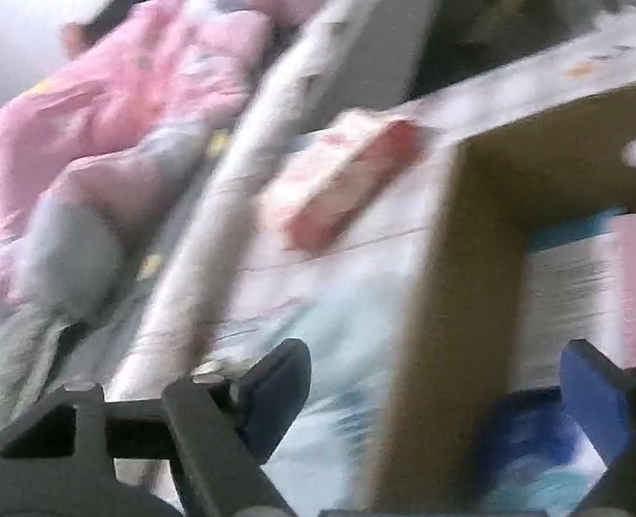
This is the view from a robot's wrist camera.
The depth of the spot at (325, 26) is 1082 millimetres.
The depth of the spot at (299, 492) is 289 millimetres.
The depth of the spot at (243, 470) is 71 millimetres.
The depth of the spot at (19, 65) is 3018 millimetres.
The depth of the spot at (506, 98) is 587 millimetres.
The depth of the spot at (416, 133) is 642 millimetres.
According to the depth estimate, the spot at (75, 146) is 1249 millimetres from the camera.
